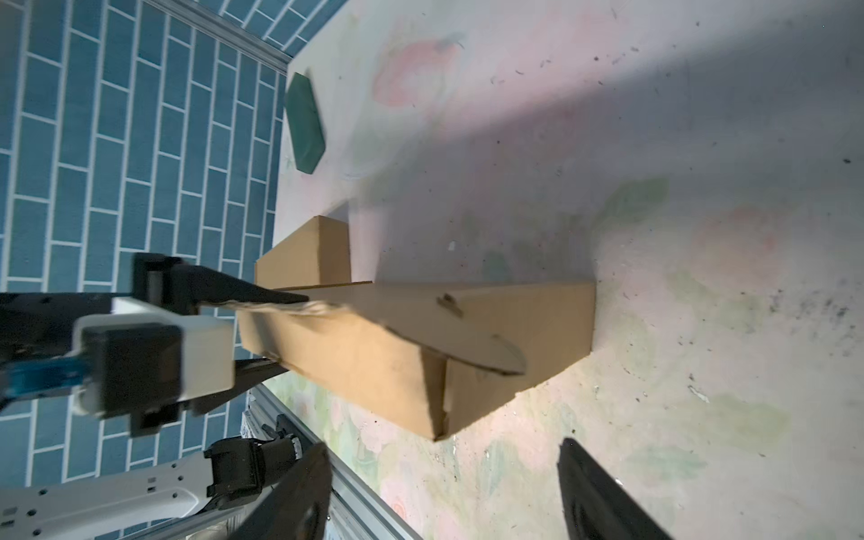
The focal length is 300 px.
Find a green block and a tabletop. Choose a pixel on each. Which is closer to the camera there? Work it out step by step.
Green block: pixel (307, 124), depth ≈ 55.7 cm
Tabletop: pixel (700, 187), depth ≈ 19.3 cm
Depths: 19.3 < 55.7
Closer: tabletop
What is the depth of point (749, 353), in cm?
17.4
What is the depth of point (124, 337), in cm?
11.7
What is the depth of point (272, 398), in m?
0.66
